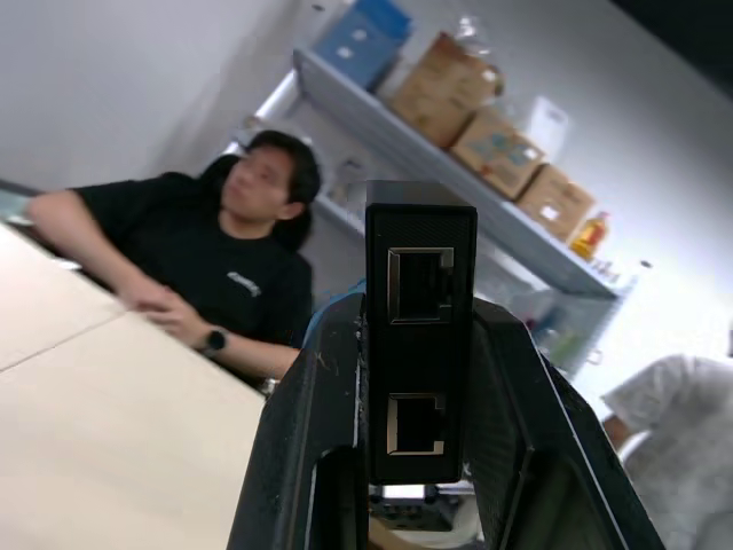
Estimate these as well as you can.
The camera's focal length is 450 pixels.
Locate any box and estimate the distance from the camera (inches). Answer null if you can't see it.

(420, 331), 3.3 inches

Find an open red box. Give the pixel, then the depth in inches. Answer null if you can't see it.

null

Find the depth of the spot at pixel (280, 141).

41.9 inches

